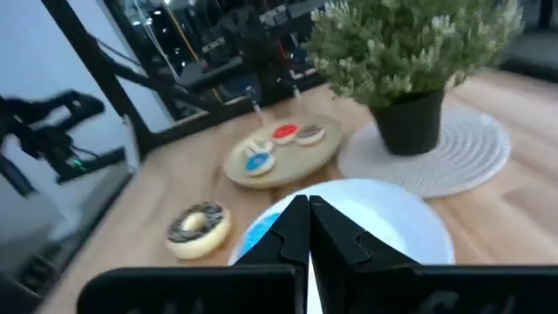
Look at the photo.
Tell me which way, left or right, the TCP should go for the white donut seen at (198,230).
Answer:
left
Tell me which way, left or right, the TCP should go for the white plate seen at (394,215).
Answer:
right
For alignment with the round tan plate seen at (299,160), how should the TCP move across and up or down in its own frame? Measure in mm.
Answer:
right: 14, then down: 101
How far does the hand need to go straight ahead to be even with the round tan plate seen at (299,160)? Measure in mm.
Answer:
312
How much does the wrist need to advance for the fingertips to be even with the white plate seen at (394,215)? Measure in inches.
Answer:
5.5
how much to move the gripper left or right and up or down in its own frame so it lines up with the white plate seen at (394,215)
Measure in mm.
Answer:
right: 97, then down: 92
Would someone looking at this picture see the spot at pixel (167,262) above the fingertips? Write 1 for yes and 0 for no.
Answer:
0
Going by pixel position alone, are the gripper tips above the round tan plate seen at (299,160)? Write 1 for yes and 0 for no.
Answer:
0
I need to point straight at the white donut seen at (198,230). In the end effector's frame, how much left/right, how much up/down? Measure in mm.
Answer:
left: 111, then down: 143
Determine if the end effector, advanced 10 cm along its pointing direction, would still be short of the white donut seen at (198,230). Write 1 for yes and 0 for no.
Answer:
1
